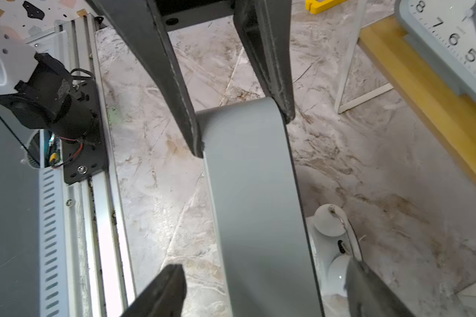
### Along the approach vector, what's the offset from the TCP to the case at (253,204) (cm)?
2.8 centimetres.

